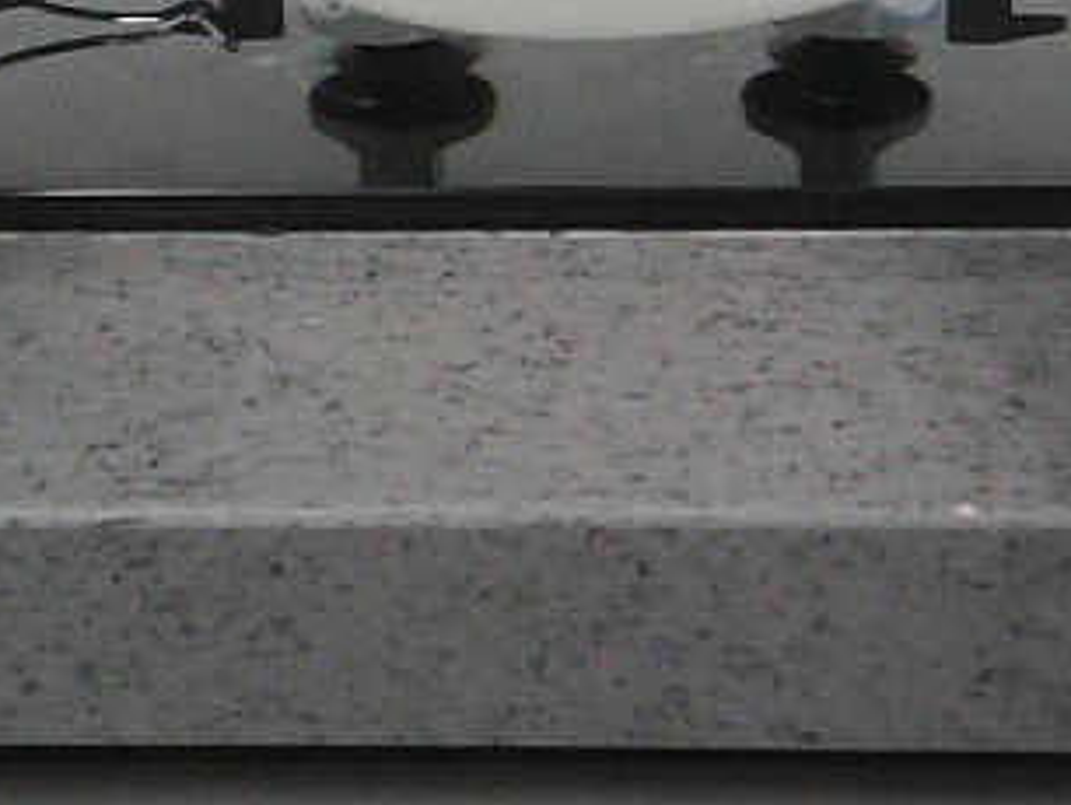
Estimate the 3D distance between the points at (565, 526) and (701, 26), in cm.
8.2
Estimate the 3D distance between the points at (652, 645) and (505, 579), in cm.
2.3
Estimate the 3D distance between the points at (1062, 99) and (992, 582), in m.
0.283
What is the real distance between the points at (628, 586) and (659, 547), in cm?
0.7
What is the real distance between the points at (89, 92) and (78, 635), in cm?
64.5
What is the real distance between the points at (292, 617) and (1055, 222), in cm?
15.4
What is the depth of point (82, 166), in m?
0.864
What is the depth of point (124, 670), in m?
0.242
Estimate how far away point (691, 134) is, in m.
0.856
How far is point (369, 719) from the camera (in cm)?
24.4
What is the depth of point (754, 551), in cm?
23.2
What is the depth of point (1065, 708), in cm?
24.2
